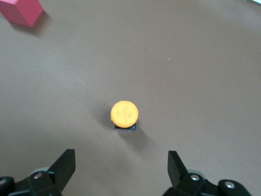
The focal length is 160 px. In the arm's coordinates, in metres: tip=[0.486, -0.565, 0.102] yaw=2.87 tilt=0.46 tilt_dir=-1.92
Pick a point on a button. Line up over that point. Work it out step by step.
Button: at (124, 114)
Going straight down, the gripper lands at: (123, 160)
Offset right in the picture ≈ 0.003 m
Offset up in the picture ≈ 0.058 m
Picture right, in the arm's axes = (cos(yaw), sin(yaw)) = (cos(2.87), sin(2.87)) = (-0.963, 0.268)
Picture up, in the arm's axes = (-sin(yaw), cos(yaw)) = (-0.268, -0.963)
Move = offset right × picture right + offset up × picture up = 0.003 × (-0.963, 0.268) + 0.058 × (-0.268, -0.963) = (-0.018, -0.055) m
Goal = tip + move = (0.486, -0.565) + (-0.018, -0.055) = (0.468, -0.620) m
Length of the move = √((-0.018)² + (-0.055)²) = 0.058 m
Lined up before moving (within 0.02 m)? 0.058 ≥ 0.02, so no
